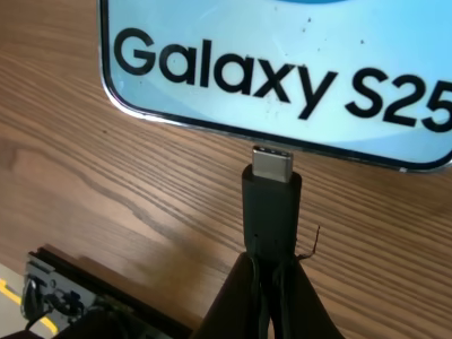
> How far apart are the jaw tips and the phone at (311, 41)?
Distance is 2.4 inches.
